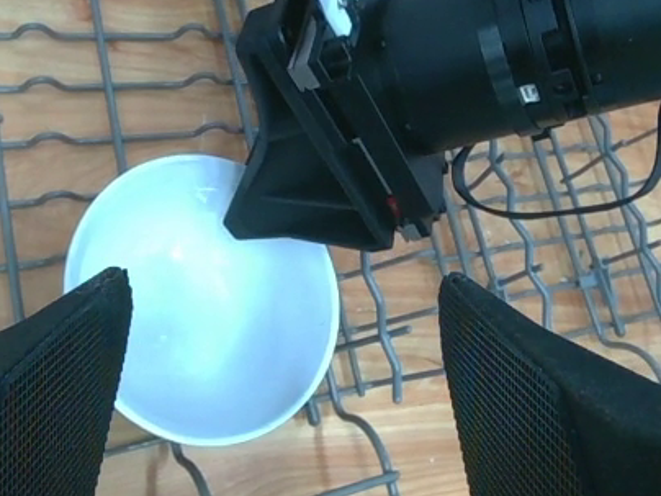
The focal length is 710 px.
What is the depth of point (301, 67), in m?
0.201
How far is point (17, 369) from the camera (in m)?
0.090
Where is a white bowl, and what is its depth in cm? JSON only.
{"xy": [184, 323], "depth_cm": 32.2}
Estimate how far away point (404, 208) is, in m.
0.241
